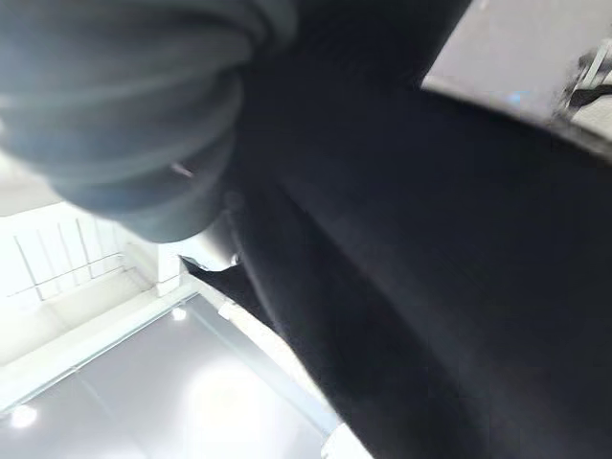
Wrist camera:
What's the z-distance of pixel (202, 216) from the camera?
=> Roughly 3.5 in from the viewpoint.
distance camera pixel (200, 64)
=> Pixel (200, 64) sits about 2.4 in away.
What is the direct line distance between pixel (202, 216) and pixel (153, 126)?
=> That's roughly 1.2 in.
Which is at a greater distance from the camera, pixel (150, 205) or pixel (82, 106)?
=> That's pixel (150, 205).
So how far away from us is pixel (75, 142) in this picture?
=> Maybe 2.4 in.
